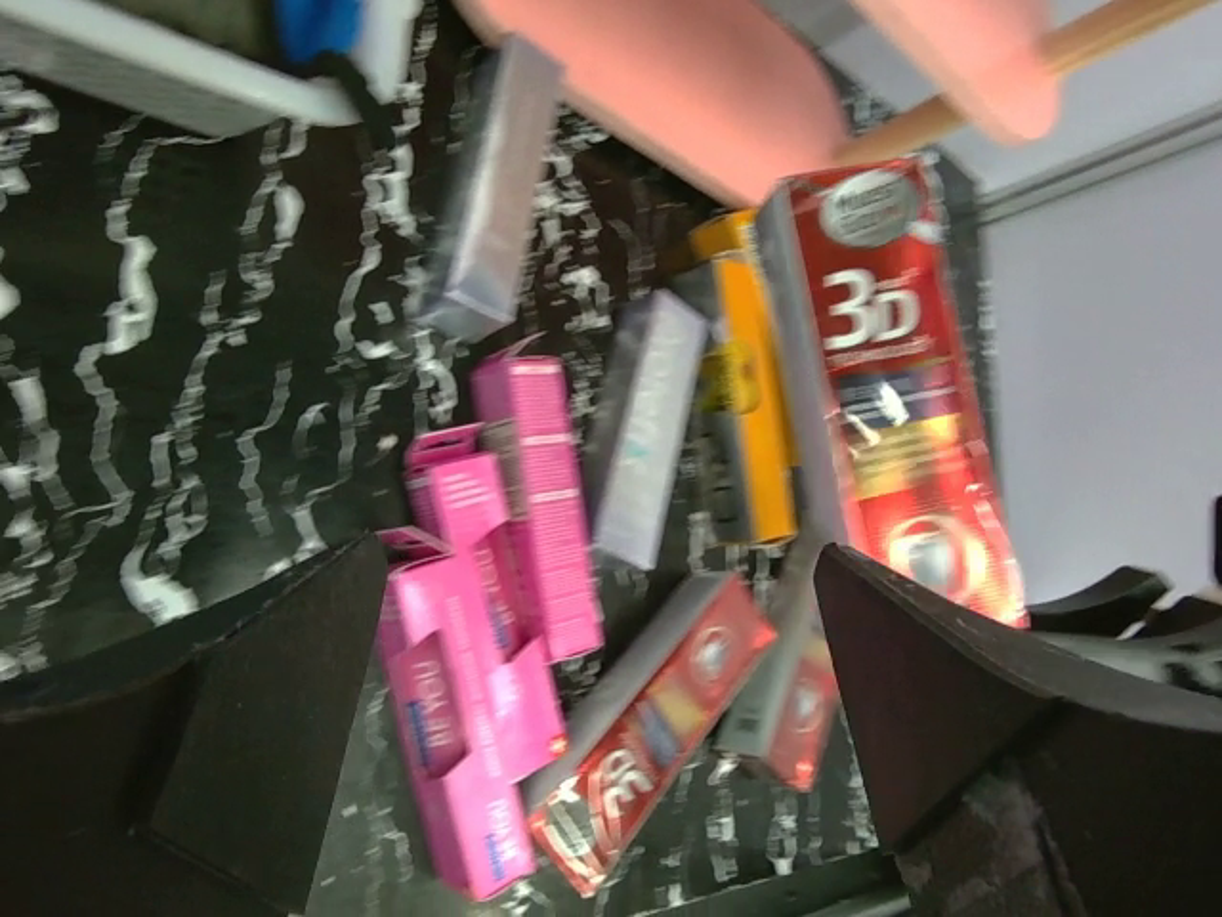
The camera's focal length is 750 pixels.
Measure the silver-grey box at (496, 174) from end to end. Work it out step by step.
Physical span ≈ 17.2 cm
Endpoints: (463, 338), (524, 39)
Apparent span = √((524 - 463)² + (338 - 39)²) = 305 px
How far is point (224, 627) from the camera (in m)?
0.094
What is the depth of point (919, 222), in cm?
26.5
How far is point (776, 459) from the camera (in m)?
0.493
